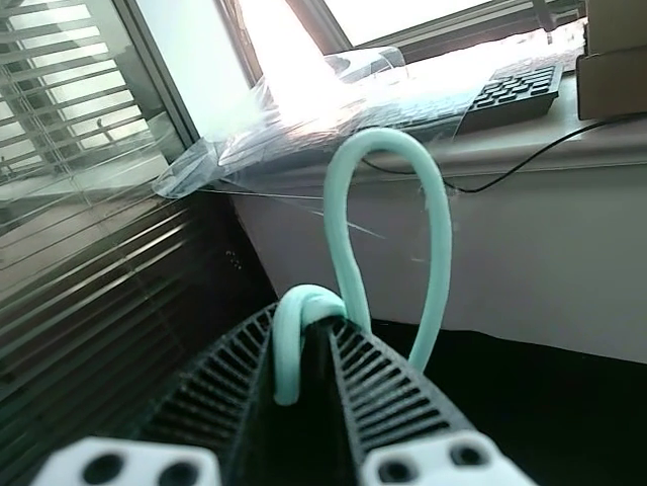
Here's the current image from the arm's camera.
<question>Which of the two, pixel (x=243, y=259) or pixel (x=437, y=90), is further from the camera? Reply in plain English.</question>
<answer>Between pixel (x=437, y=90) and pixel (x=243, y=259), the one that lies farther from the camera is pixel (x=243, y=259).</answer>
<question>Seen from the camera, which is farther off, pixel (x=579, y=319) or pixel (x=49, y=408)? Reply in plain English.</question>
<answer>Between pixel (x=49, y=408) and pixel (x=579, y=319), the one that lies farther from the camera is pixel (x=49, y=408).</answer>
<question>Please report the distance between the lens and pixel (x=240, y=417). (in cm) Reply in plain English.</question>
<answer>The distance between the lens and pixel (x=240, y=417) is 9.1 centimetres.</answer>
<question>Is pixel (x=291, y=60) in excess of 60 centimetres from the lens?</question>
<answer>yes</answer>
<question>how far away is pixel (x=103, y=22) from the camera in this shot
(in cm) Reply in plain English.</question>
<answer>The distance between the camera and pixel (x=103, y=22) comes out to 64.7 centimetres.</answer>
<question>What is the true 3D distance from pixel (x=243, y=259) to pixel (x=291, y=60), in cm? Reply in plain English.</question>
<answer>From pixel (x=243, y=259) to pixel (x=291, y=60) it is 39.2 centimetres.</answer>
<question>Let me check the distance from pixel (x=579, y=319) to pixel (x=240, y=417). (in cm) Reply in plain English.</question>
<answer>Pixel (x=579, y=319) and pixel (x=240, y=417) sit about 50.2 centimetres from each other.</answer>
